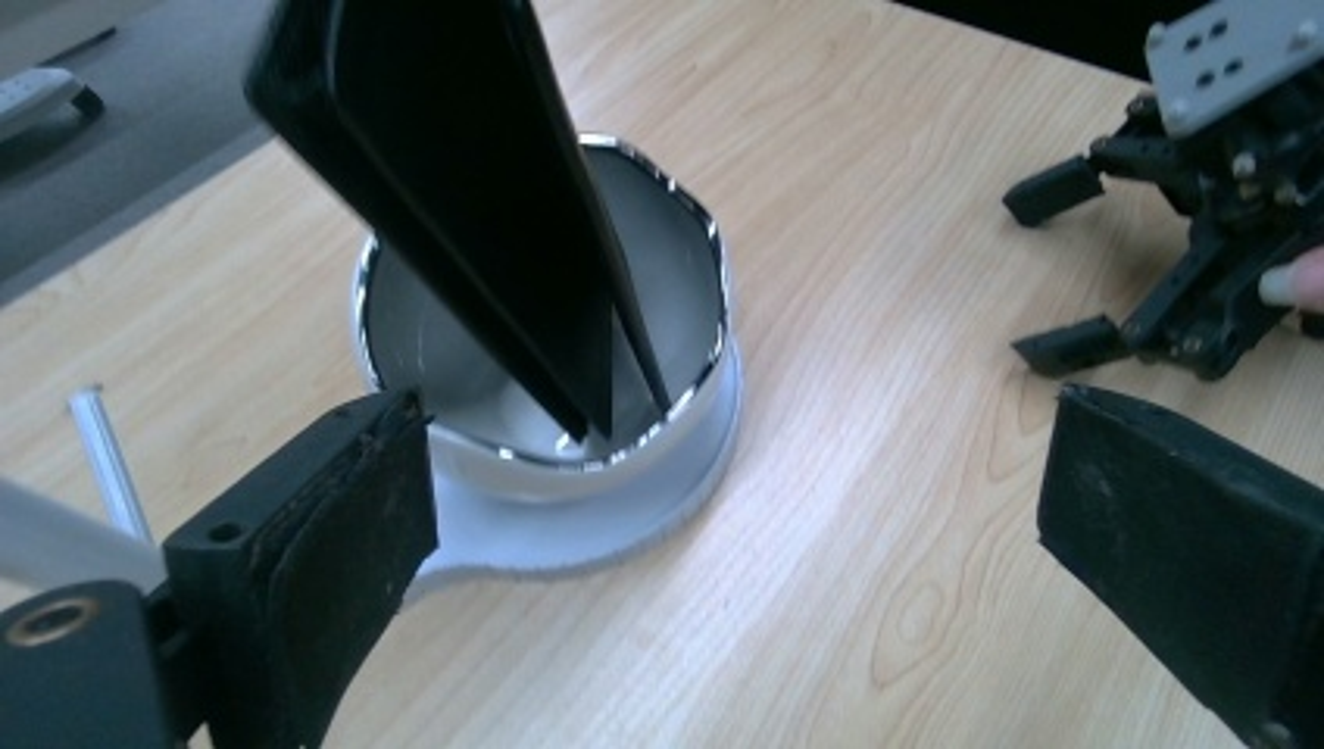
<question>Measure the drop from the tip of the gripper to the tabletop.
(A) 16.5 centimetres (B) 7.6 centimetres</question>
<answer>A</answer>
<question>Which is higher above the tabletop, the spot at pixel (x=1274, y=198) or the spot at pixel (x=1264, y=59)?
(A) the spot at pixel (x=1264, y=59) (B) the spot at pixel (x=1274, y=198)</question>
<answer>A</answer>
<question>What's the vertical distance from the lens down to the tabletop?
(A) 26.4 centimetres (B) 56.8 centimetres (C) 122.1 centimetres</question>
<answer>A</answer>
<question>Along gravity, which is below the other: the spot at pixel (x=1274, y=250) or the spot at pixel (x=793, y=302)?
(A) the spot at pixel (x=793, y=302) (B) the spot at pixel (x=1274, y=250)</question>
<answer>A</answer>
